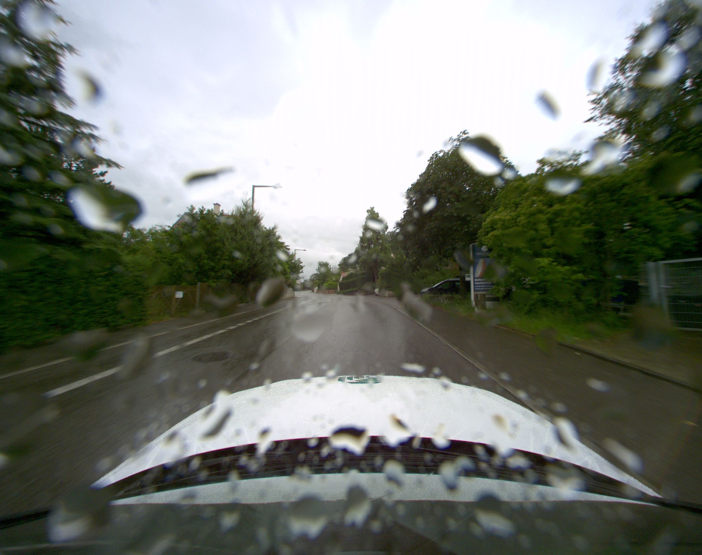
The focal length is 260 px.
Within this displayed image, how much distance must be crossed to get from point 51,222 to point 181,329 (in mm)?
3780

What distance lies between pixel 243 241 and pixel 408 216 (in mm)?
8852

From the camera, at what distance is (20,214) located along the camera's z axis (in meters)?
6.12

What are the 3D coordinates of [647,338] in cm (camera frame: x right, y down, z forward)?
(595, 126, 536)

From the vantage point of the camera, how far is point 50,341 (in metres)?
5.93

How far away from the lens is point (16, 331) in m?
5.26

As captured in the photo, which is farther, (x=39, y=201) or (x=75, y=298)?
(x=75, y=298)

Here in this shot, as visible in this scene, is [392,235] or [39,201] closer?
[39,201]

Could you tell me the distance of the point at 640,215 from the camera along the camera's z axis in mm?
6939

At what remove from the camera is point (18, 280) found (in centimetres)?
536

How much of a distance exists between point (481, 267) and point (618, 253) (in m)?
4.30

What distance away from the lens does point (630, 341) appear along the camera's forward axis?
5191 millimetres

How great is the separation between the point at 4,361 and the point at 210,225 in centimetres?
945

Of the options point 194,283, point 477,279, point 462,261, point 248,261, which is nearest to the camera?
point 477,279

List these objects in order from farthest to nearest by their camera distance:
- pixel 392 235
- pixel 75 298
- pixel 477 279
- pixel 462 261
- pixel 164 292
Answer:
pixel 392 235 > pixel 462 261 > pixel 477 279 > pixel 164 292 > pixel 75 298

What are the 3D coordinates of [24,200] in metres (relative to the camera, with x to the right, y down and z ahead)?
(-7.49, -1.69, 5.94)

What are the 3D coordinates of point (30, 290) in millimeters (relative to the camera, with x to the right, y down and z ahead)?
(-6936, 309, 5598)

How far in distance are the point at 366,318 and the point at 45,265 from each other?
8.61m

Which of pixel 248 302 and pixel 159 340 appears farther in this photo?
pixel 248 302

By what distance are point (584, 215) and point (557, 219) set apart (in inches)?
40.6

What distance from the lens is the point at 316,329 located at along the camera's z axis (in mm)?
7914

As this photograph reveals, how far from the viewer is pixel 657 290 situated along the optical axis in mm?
6371

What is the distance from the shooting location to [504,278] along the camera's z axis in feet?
28.1
